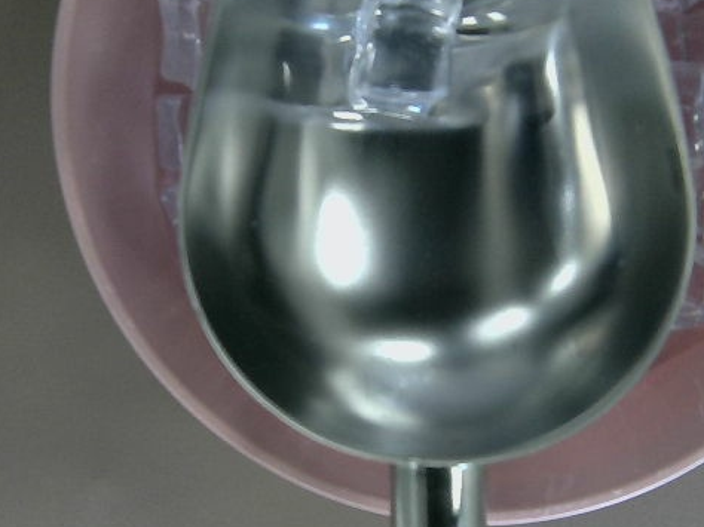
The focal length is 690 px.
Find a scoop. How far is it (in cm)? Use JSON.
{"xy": [437, 281], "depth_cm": 13.8}
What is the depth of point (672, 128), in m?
0.150
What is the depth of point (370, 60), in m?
0.147
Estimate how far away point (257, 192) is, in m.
0.140
